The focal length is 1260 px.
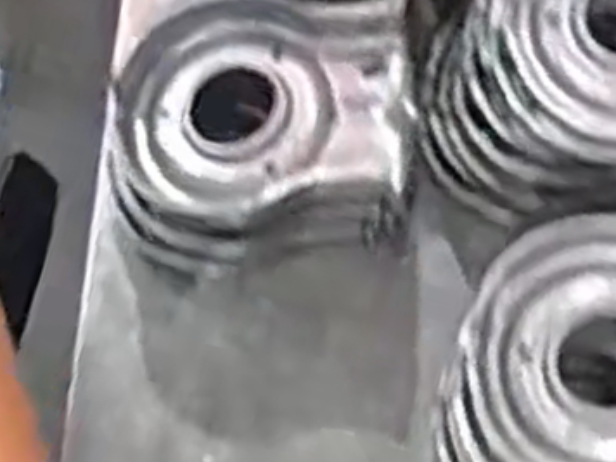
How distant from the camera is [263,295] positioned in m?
0.601

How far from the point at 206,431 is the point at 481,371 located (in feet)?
0.500

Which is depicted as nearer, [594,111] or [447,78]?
[594,111]

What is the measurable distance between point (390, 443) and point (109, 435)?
127 mm

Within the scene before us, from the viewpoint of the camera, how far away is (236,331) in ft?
1.959

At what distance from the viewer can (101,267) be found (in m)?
0.614

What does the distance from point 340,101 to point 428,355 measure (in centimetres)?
12.8

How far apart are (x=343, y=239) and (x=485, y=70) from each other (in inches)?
4.27

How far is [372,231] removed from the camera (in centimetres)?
58.6

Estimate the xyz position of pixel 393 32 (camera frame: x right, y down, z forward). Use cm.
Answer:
(3.7, -8.5, 53.4)

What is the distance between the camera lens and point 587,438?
0.471m

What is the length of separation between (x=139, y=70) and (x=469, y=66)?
0.474 feet

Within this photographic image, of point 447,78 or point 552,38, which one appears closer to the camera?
point 552,38

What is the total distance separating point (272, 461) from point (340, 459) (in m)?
0.030

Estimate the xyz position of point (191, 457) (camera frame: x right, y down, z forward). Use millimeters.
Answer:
(-52, 101, 572)

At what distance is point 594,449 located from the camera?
1.539ft

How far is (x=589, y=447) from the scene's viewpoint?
18.49 inches

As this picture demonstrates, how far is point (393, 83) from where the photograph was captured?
0.536m

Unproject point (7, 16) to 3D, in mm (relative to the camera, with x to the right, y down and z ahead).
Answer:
(-335, -240, 1402)

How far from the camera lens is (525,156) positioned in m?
0.533
